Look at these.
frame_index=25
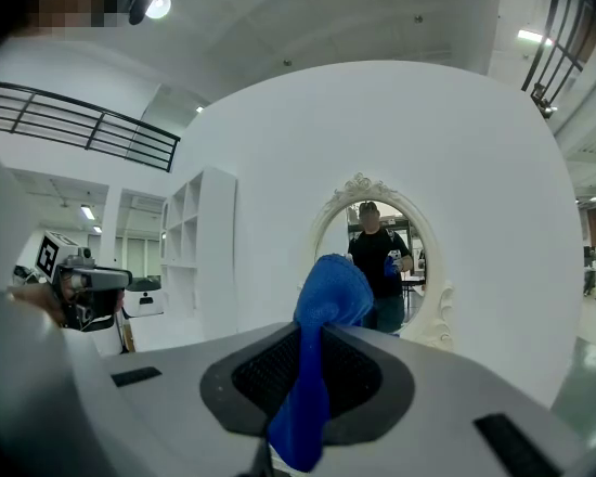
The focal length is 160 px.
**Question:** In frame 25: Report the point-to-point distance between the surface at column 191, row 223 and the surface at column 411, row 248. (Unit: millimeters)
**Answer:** ~1309 millimeters

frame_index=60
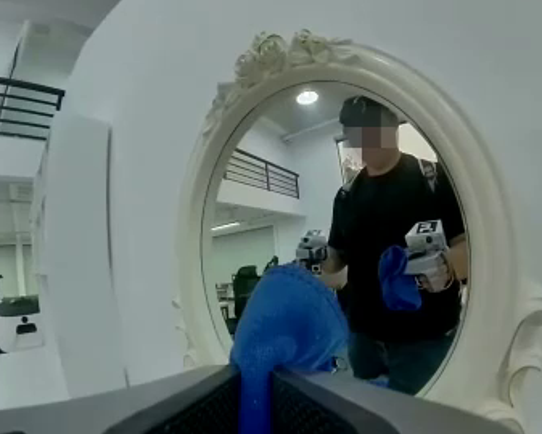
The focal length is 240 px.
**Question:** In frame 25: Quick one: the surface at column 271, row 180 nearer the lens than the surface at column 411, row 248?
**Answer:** no

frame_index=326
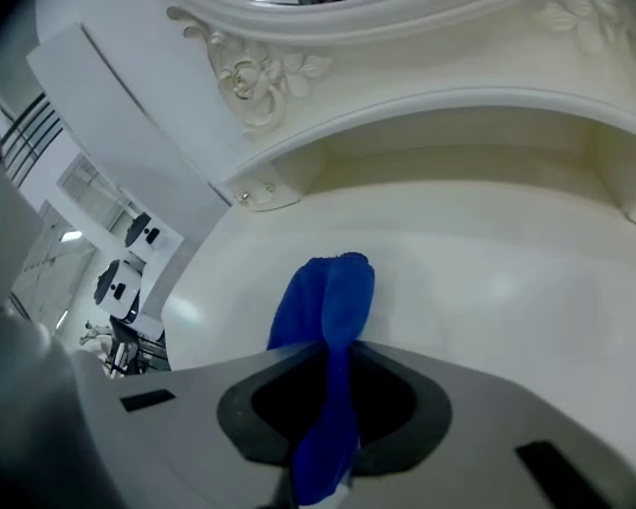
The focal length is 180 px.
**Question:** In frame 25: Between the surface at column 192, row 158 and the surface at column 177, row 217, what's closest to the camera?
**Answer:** the surface at column 177, row 217

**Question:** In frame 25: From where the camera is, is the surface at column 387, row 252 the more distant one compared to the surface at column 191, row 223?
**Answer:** no

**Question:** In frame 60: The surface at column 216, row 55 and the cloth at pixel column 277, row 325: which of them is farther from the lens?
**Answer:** the surface at column 216, row 55

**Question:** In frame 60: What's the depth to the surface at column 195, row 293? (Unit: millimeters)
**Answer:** ~466 millimeters

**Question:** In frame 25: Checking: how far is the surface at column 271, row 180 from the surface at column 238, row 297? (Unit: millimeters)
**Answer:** ~774 millimeters

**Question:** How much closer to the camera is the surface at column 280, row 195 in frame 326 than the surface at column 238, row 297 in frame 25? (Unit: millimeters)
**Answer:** 755 millimeters

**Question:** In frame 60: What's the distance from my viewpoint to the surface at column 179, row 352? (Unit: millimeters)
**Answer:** ~556 millimeters

